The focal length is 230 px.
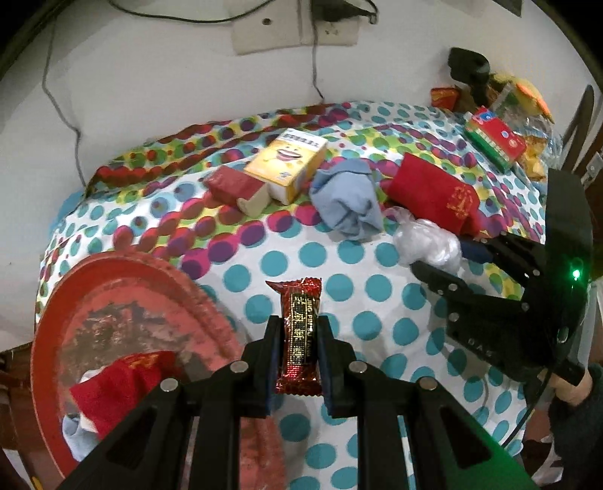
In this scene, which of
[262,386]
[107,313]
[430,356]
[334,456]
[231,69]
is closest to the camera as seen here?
[262,386]

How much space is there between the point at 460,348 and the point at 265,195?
233mm

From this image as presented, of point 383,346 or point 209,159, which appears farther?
point 209,159

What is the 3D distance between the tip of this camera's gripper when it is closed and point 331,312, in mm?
57

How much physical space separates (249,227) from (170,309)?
0.108m

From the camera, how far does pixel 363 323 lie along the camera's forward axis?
0.175m

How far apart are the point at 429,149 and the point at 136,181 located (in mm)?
430

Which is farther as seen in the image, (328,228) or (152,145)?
(152,145)

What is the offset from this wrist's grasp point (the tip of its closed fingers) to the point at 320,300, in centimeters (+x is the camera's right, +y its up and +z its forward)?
(1.9, 0.2, 5.5)

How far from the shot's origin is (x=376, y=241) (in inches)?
8.14

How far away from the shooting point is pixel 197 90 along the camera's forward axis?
228 mm

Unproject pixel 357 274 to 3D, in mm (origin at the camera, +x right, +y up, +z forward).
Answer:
(51, -13, 193)

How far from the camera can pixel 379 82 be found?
0.285 meters

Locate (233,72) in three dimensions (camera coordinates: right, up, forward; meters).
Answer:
(-0.086, 0.250, 0.224)

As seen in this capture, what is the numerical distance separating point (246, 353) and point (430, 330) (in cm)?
15.6

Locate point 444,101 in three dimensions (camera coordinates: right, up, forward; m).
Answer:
(0.306, 0.329, 0.321)

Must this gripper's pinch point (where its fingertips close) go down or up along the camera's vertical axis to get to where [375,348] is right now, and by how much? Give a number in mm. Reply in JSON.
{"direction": "down", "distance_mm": 34}

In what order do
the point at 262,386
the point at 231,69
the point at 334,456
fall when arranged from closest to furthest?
the point at 262,386
the point at 334,456
the point at 231,69

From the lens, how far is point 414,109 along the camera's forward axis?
326 mm

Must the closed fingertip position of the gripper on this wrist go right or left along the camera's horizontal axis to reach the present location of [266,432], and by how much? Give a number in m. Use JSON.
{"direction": "left", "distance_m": 0.019}

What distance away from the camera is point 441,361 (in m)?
0.155

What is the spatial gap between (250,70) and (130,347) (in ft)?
1.173

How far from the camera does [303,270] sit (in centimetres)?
19.8

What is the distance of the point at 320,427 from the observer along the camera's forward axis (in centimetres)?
14.0

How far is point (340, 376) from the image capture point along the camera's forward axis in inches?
2.95

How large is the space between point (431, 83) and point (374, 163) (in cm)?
28.1

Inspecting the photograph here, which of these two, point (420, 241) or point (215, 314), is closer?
point (215, 314)
